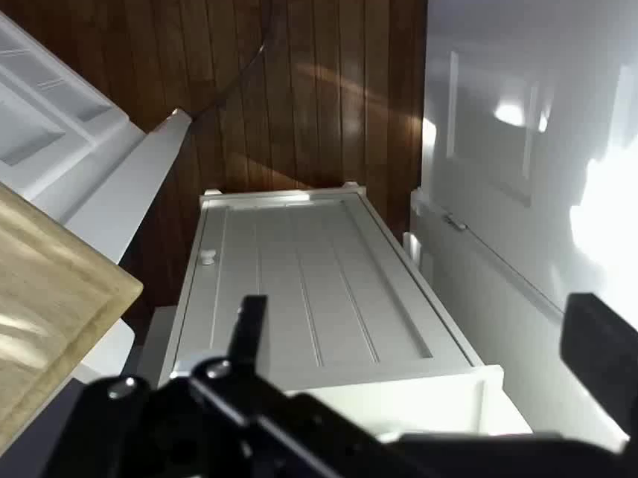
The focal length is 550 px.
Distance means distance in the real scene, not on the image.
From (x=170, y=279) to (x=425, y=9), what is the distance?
0.92m

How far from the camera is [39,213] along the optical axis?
1.348 feet

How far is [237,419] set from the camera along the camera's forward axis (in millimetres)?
97

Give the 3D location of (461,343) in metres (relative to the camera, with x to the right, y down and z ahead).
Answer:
(0.175, 0.130, 0.672)

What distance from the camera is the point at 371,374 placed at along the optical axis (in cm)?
60.6

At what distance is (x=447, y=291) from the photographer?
1221mm

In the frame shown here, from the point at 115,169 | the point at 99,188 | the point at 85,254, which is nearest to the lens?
the point at 85,254

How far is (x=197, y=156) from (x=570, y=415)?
0.97 metres

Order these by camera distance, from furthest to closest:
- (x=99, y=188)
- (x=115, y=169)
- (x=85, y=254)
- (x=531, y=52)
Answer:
(x=531, y=52)
(x=115, y=169)
(x=99, y=188)
(x=85, y=254)

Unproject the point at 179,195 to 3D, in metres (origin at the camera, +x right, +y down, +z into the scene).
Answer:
(-0.348, -0.109, 1.361)

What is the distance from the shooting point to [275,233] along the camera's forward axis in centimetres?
108.5

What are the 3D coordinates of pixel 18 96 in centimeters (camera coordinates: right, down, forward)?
(-32.3, -15.4, 58.8)

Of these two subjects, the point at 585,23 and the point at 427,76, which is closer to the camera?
the point at 585,23

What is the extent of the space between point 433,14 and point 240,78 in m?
0.46

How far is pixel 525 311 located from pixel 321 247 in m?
0.37

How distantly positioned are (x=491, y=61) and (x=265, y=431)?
97.5 centimetres

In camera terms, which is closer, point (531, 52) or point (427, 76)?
point (531, 52)

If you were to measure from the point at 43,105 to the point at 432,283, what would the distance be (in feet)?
3.15

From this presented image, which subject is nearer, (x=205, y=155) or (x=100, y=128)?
(x=100, y=128)

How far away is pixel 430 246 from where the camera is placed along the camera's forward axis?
1.32 m

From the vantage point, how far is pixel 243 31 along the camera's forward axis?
49.02 inches

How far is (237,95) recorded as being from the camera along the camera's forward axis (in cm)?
129.4

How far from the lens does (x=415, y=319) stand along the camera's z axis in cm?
73.9
